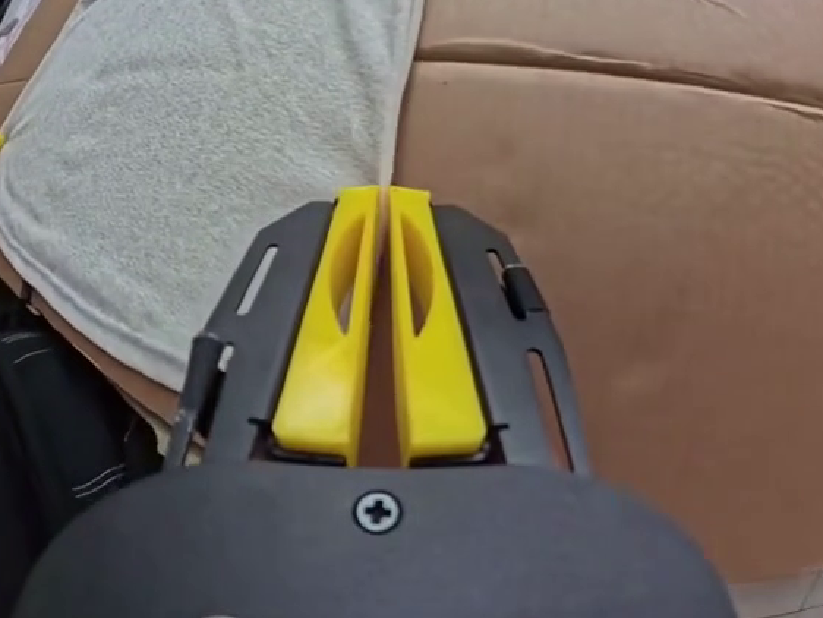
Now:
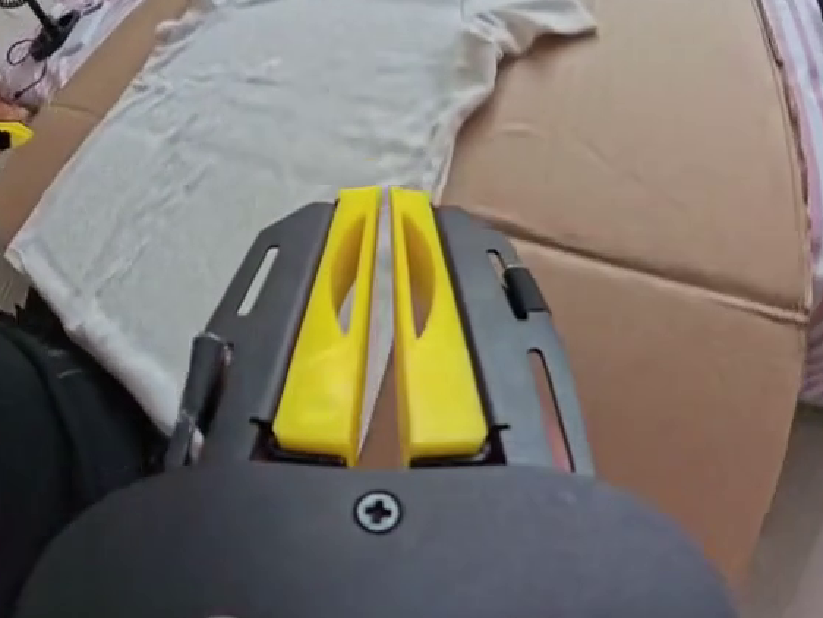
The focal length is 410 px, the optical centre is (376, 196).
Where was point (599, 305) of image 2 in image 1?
[655, 130]
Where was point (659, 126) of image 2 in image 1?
out of view
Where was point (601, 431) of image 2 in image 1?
[694, 304]
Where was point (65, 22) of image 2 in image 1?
out of view
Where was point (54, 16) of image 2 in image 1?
out of view
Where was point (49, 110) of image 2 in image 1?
out of view
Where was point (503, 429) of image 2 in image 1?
on the gripper
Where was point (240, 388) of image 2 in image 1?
on the gripper
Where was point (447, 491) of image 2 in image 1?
on the gripper
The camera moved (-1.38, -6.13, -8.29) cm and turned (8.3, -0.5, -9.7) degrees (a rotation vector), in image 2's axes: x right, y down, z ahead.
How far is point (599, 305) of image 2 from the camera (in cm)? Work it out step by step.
Match in image 1: (655, 130)
Lens distortion: too large to triangulate
Estimated depth ≈ 26.6 cm
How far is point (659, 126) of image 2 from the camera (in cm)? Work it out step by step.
Match in image 1: out of view, so can't triangulate
Estimated depth ≈ 31.9 cm
